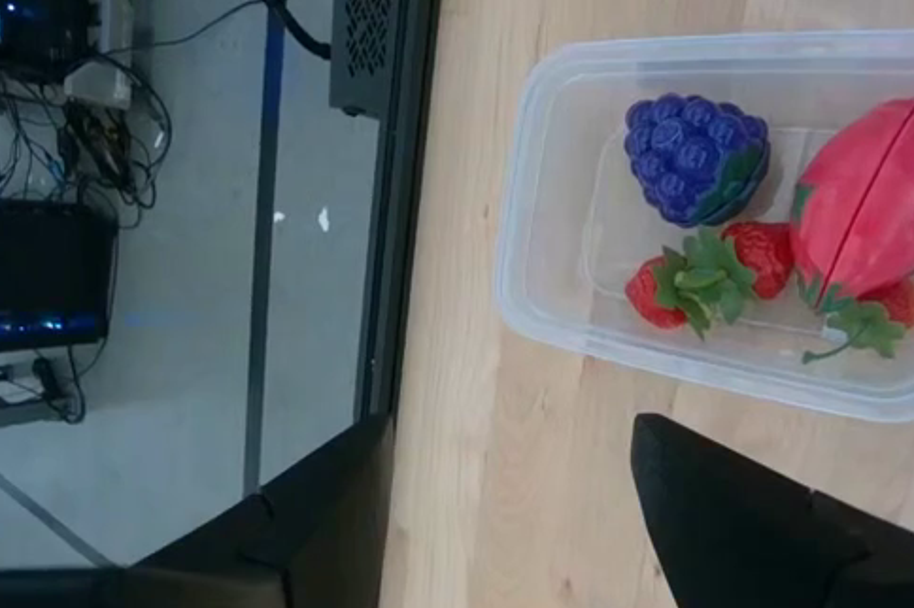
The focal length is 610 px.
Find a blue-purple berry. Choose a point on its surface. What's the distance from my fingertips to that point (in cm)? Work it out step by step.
Where the fingertips would meet: at (518, 447), depth ≈ 11.0 cm
Blue-purple berry: at (695, 155), depth ≈ 22.3 cm
Forward = object depth - fingertip depth = 22.3 - 11.0 = 11.3 cm
Right of the fingertips ≈ 7.6 cm
Down from the fingertips ≈ -8.7 cm
Straight-line distance = sqrt(forward^2 + right^2 + down^2) = sqrt(11.3^2 + 7.6^2 + (-8.7)^2) = 16.2 cm
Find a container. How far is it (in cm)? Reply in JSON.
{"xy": [558, 333], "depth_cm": 25.7}
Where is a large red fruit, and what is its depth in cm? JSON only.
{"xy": [877, 193], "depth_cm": 19.6}
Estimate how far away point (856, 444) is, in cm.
24.6
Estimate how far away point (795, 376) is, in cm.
21.4
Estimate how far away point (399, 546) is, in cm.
38.9
